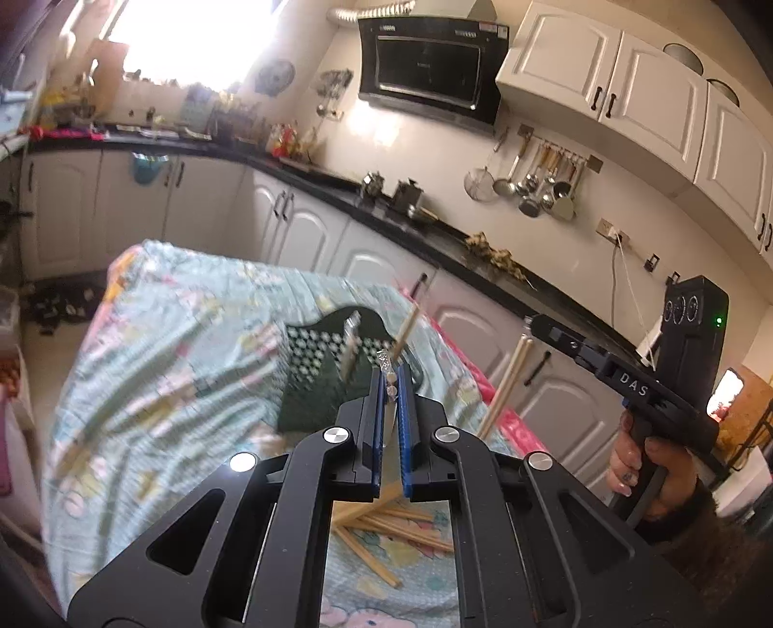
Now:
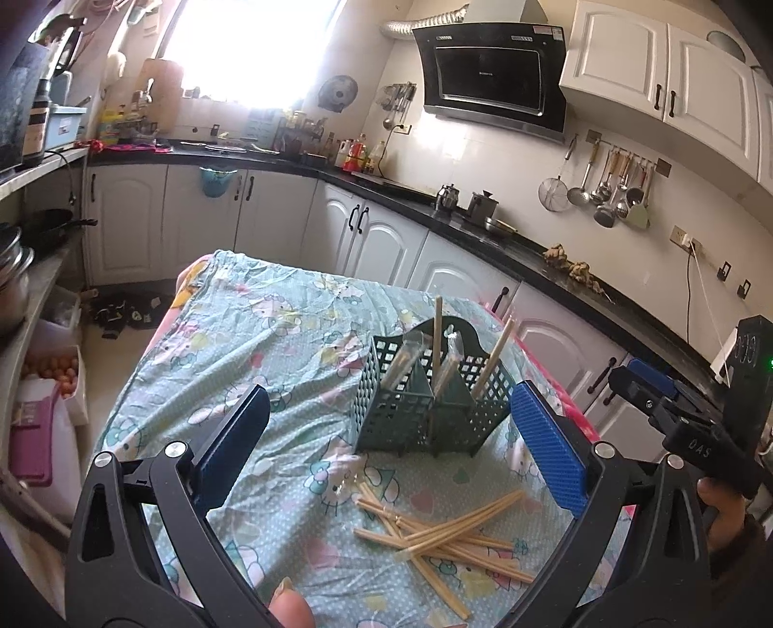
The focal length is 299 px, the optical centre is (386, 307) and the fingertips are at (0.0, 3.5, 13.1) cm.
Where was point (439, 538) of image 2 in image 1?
[358, 510]
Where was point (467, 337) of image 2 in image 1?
[373, 323]
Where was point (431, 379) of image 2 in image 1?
[339, 363]
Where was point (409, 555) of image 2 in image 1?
[332, 526]
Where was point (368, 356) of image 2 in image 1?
[282, 343]
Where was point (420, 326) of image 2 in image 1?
[335, 312]
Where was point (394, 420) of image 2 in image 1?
[307, 402]
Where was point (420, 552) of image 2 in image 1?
[342, 523]
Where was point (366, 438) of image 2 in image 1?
[284, 419]
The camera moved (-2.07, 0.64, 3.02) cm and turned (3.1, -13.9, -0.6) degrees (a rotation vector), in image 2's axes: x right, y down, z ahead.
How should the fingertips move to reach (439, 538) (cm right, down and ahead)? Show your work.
In image 1: (358, 510)
Lens distortion: too large to triangulate
Estimated depth ≈ 22.1 cm
Right of the camera ≈ 5.1 cm
Down from the camera ≈ 22.3 cm
Offset = (right, down, depth) − fingertips = (5.1, 22.3, 22.1) − (0.0, 3.5, 13.1) = (5.1, 18.8, 9.0) cm
Would closing now pinch that exact spot? no
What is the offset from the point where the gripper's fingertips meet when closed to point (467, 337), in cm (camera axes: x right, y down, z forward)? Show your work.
In image 1: (373, 323)
Lens distortion: too large to triangulate
Estimated depth ≈ 35.0 cm
Right of the camera ≈ 9.9 cm
Down from the camera ≈ 3.6 cm
Offset = (right, down, depth) − fingertips = (9.9, 3.6, 35.0) − (0.0, 3.5, 13.1) = (9.9, 0.1, 21.9) cm
Would closing now pinch that exact spot? no
